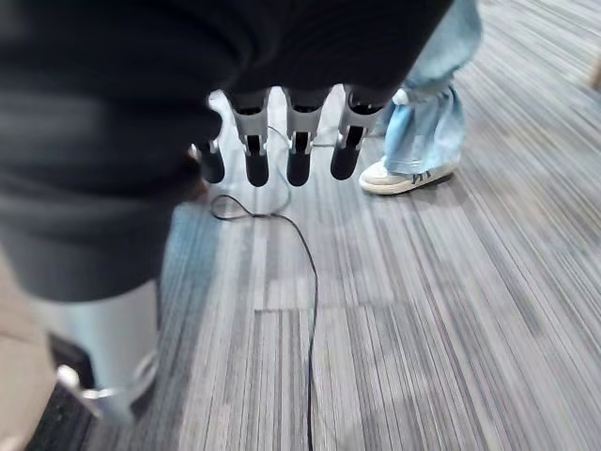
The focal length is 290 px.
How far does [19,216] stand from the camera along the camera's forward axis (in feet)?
0.17

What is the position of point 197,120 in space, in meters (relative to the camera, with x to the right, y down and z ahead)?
(-0.021, -0.027, 0.064)

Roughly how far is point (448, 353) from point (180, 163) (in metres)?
0.70

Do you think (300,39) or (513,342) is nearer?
(300,39)

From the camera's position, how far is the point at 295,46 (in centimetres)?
7.0

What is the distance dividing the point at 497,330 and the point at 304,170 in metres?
0.67

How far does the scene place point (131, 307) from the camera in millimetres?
72

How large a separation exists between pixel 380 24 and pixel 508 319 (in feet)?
2.54

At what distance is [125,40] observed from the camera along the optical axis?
0.05m

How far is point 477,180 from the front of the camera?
92.7cm

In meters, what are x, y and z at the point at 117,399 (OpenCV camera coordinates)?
(-0.052, 0.046, 0.087)

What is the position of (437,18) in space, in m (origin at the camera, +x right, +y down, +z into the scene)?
(0.032, -0.051, 0.066)

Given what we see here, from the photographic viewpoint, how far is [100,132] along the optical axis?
0.05m

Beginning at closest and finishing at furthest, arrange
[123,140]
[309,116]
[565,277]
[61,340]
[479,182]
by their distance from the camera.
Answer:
[123,140]
[61,340]
[309,116]
[565,277]
[479,182]

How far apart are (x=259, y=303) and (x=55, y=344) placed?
660 millimetres

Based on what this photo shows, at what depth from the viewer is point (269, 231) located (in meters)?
0.86

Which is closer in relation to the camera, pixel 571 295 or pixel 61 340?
pixel 61 340

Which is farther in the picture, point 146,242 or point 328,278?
point 328,278

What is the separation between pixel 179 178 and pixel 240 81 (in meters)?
0.04

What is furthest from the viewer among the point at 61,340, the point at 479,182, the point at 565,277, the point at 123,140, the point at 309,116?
the point at 479,182

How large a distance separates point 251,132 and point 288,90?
5.1cm

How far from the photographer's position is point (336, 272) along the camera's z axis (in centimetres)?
76.1

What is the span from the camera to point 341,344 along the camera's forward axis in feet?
2.12
